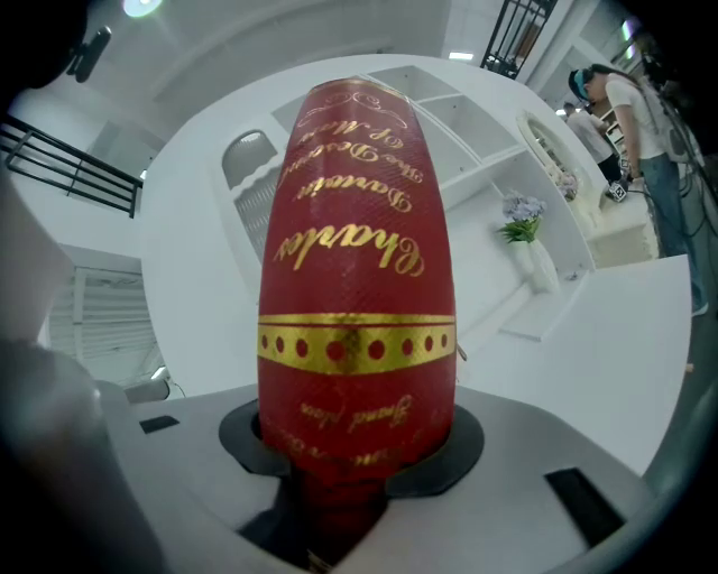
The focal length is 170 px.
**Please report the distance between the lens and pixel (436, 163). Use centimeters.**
The depth is 48.6 cm.

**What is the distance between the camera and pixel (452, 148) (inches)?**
I'd say 15.3 in.

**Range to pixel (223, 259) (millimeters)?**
643 mm, roughly.

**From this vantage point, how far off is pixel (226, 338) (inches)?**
It's roughly 24.5 in from the lens.

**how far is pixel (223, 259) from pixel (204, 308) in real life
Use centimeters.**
Around 25.9 cm, point to point.

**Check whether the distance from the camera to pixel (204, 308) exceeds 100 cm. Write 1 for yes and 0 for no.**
0

